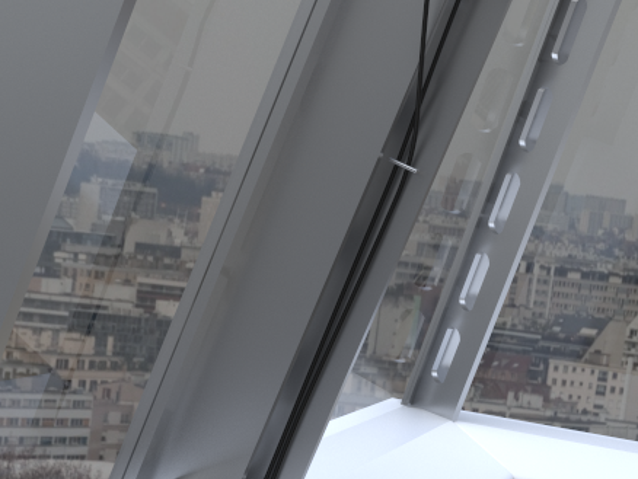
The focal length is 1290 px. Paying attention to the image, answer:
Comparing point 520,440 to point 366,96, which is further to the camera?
point 520,440

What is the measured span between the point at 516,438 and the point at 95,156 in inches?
111

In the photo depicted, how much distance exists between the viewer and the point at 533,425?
15.4 feet

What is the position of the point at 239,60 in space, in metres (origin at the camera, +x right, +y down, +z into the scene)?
(-0.14, -0.31, 2.29)

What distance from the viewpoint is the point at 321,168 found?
2535 mm

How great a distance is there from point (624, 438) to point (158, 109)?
300 centimetres

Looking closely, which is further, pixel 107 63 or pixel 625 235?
pixel 625 235

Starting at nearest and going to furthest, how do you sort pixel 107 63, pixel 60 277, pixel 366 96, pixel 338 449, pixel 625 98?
pixel 107 63, pixel 60 277, pixel 366 96, pixel 338 449, pixel 625 98

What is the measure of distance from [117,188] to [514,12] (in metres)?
2.04

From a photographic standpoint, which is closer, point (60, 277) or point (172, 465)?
point (60, 277)

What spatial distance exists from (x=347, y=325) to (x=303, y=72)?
0.51 meters

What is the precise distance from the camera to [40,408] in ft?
7.05

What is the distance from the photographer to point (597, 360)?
4.55 metres

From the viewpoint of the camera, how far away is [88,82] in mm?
1269

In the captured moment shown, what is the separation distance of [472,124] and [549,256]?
2.62 feet

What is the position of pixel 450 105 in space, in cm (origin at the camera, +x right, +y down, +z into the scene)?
(26, -26, 254)

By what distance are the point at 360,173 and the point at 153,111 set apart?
55 centimetres

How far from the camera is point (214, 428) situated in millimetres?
2601

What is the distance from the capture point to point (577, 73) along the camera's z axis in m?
4.13

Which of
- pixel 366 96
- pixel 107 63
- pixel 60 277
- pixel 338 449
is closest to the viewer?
pixel 107 63

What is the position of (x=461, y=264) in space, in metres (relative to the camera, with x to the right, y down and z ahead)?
(0.50, 0.09, 4.55)

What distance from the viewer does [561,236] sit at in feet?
14.7

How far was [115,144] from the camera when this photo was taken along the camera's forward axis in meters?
2.01
